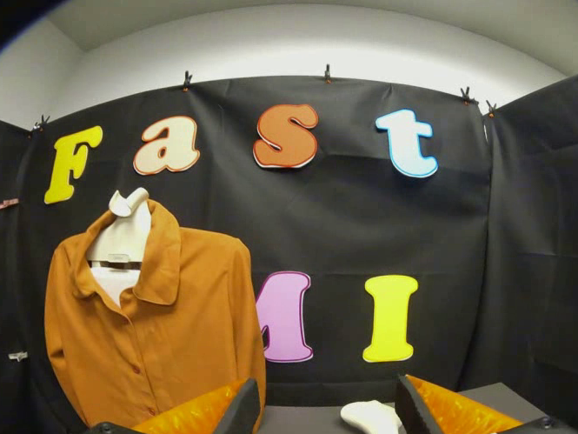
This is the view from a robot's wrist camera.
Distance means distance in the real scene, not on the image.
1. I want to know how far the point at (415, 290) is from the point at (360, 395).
Just about 17.1 in.
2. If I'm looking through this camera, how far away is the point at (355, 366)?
The depth is 29.0 in.
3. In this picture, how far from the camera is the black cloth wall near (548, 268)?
The camera is 21.7 in from the black cloth wall near (548, 268).
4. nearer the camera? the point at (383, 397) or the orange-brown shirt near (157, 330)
The orange-brown shirt near (157, 330) is closer.
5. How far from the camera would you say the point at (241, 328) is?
It's roughly 14.6 in from the lens.
